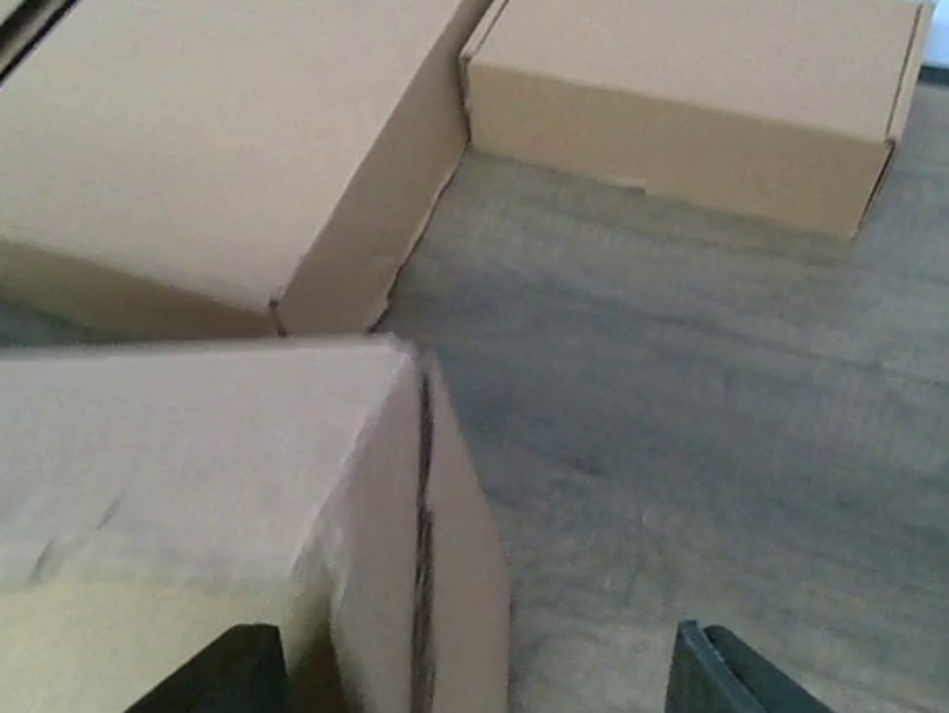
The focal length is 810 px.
**Question:** Tell me how far the end effector's fingertips are from the box at <720, 90>.
**Answer:** approx 29.7 cm

